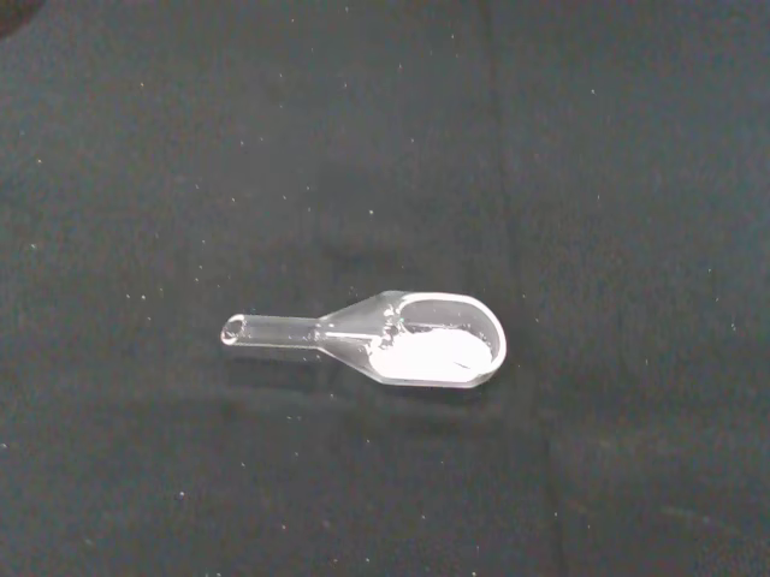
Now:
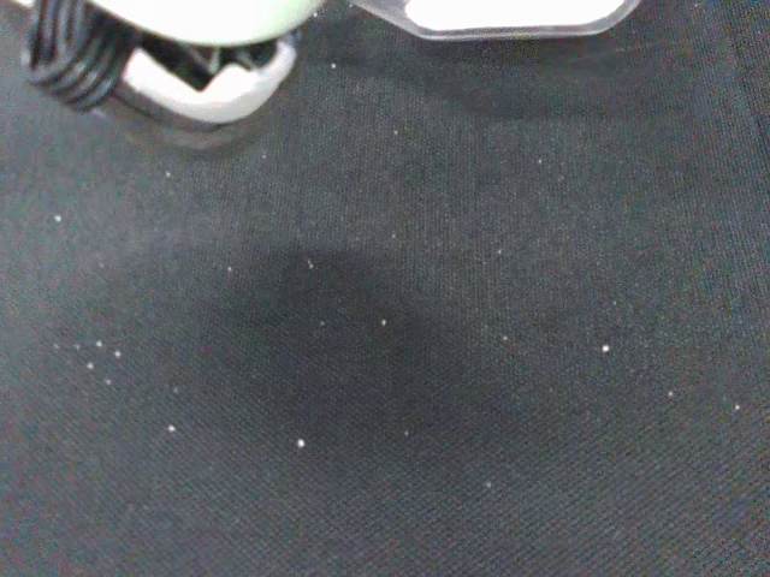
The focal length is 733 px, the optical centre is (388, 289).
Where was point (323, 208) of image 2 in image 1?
[331, 485]
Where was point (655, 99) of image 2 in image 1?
[497, 422]
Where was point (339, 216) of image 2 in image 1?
[340, 491]
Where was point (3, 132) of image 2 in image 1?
[135, 430]
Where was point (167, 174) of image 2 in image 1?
[241, 462]
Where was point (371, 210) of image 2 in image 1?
[357, 487]
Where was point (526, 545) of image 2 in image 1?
out of view
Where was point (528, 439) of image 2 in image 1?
out of view
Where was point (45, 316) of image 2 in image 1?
[184, 556]
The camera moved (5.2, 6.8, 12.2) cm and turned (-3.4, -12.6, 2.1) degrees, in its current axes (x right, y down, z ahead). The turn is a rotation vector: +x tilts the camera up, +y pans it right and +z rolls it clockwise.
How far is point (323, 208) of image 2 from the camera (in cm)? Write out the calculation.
Same point in image 1: (331, 485)
Lens distortion: small
Corrected for the turn = (331, 485) rotated by (3.4, 12.6, -2.1) degrees = (499, 439)
Parallax in y = 439 − 208 = 231 px
Pixels from centre = 439 − 289 = 150 px
Depth = (focal length × move down − pixels from centre × move ahead) ÷ parallax = (733 × 6.8 − 150 × 12.2) ÷ 231 = (4984.4 − 1830) ÷ 231 = 3154.4 ÷ 231 = 13.7 cm
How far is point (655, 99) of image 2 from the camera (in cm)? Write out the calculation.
Same point in image 1: (497, 422)
Lens distortion: small
Corrected for the turn = (497, 422) rotated by (3.4, 12.6, -2.1) degrees = (673, 377)
Parallax in y = 377 − 99 = 278 px
Pixels from centre = 377 − 289 = 88 px
Depth = (focal length × move down − pixels from centre × move ahead) ÷ parallax = (733 × 6.8 − 88 × 12.2) ÷ 278 = (4984.4 − 1073.6) ÷ 278 = 3910.8 ÷ 278 = 14.1 cm
